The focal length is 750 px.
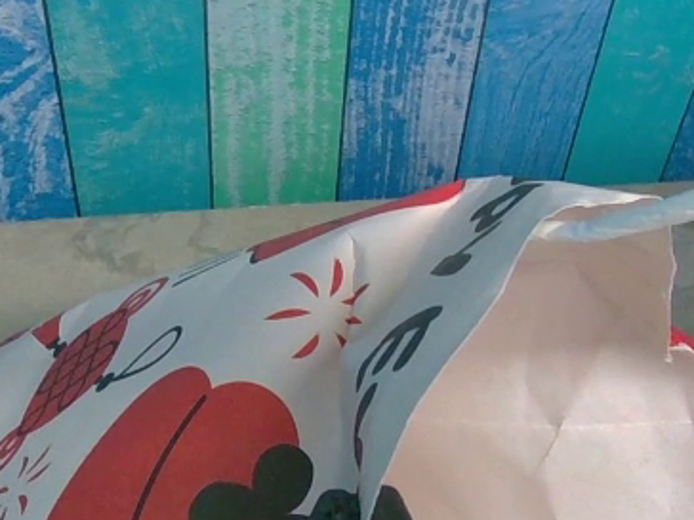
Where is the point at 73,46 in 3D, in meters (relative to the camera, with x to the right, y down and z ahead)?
(-0.170, -0.133, 0.466)

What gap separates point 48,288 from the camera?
1.509ft

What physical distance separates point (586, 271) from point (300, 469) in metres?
0.070

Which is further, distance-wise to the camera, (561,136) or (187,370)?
(561,136)

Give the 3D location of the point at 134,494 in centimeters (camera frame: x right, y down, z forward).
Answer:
(-3.9, 4.3, 13.6)

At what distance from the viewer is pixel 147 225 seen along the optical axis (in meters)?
0.515

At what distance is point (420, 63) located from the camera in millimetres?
525

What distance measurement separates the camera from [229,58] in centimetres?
49.3

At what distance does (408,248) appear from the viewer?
5.87 inches

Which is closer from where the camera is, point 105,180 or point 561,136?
point 105,180

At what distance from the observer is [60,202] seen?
1.729 feet

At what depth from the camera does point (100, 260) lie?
0.485 metres

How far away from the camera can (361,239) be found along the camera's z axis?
0.154 metres

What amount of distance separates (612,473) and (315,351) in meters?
0.076

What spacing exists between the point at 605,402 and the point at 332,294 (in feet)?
0.219

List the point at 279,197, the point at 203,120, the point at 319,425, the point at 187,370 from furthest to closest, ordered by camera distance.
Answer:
1. the point at 279,197
2. the point at 203,120
3. the point at 187,370
4. the point at 319,425

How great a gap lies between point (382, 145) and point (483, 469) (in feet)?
1.364

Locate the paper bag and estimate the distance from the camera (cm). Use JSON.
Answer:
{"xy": [122, 423], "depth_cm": 15.4}
